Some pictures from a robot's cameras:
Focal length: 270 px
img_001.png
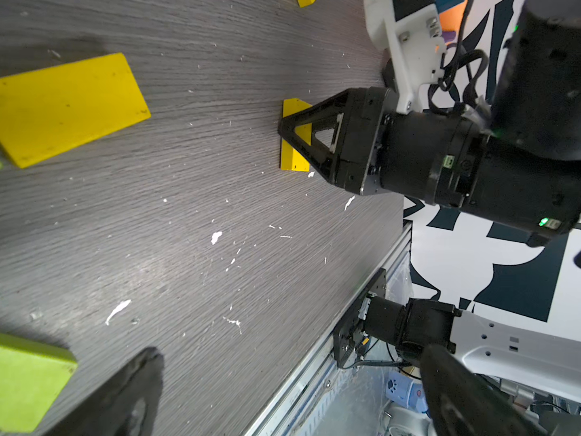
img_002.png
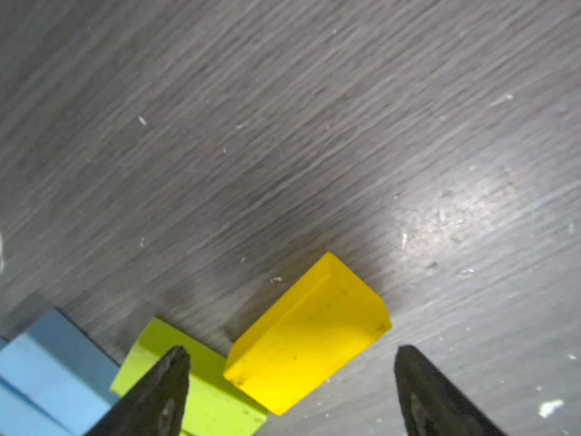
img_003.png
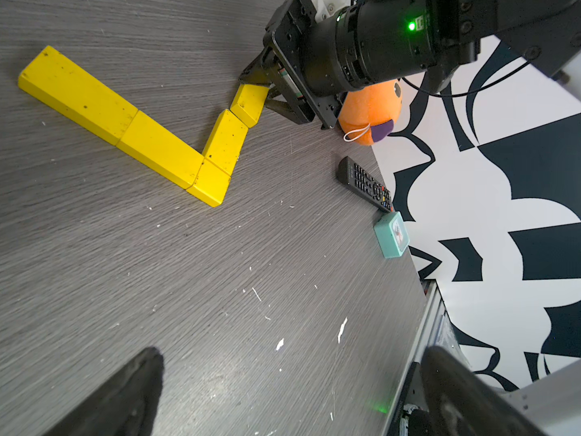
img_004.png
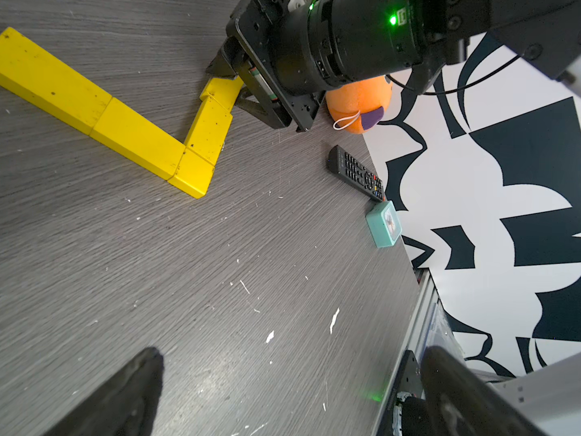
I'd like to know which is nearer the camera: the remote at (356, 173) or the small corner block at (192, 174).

small corner block

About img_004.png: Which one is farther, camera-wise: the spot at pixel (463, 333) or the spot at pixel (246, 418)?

spot at pixel (463, 333)

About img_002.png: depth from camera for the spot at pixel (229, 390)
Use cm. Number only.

10.9

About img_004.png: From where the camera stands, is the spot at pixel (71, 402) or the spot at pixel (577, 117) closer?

spot at pixel (71, 402)

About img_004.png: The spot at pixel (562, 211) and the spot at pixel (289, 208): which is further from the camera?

spot at pixel (562, 211)

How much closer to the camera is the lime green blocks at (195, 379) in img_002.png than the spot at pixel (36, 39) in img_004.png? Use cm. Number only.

7.5

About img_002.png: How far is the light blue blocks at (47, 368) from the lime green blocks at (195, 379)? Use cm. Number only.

5.9

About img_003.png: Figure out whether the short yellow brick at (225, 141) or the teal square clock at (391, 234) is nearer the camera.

short yellow brick

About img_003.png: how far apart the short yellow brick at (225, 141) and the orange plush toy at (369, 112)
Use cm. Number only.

22.2

